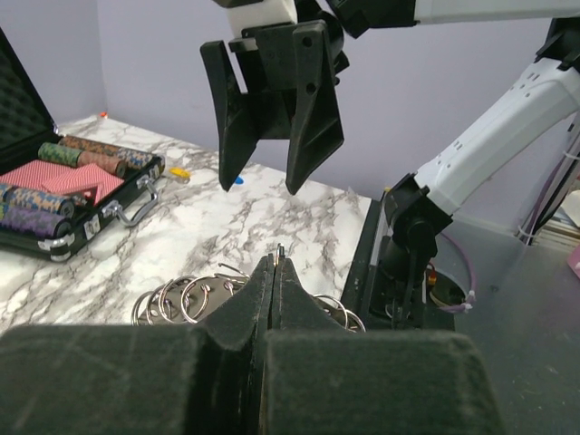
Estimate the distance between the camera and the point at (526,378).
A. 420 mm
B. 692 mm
A. 420 mm
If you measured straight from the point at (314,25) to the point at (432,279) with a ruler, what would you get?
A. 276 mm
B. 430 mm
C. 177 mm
B. 430 mm
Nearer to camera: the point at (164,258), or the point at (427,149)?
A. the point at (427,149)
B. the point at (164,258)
B. the point at (164,258)
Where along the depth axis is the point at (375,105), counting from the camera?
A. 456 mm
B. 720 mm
B. 720 mm
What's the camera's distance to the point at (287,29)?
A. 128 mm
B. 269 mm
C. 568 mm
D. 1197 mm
B. 269 mm
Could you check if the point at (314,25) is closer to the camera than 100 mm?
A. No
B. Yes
A. No
